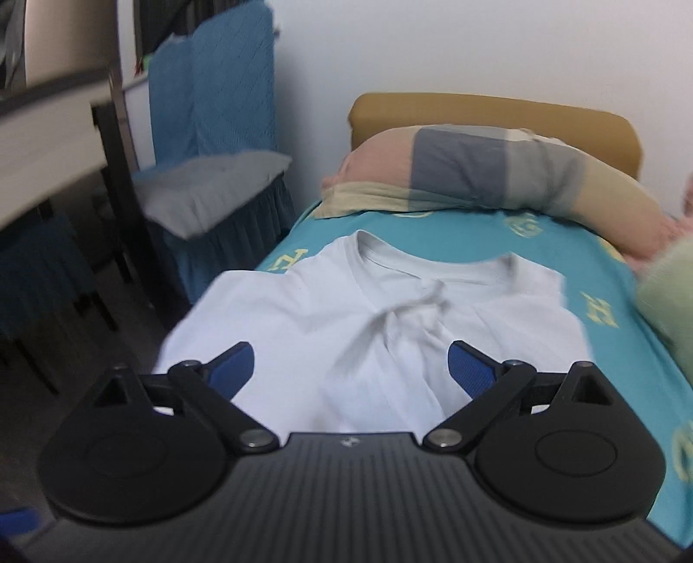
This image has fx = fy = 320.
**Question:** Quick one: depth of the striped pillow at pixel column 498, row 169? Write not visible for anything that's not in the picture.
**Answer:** 48.1 centimeters.

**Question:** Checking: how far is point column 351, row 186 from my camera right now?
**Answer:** 53.0 centimeters.

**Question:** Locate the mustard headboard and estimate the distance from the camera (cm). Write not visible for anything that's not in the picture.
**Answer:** column 498, row 106, 71.2 centimeters

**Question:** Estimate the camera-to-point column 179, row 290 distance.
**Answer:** 72.3 centimeters.

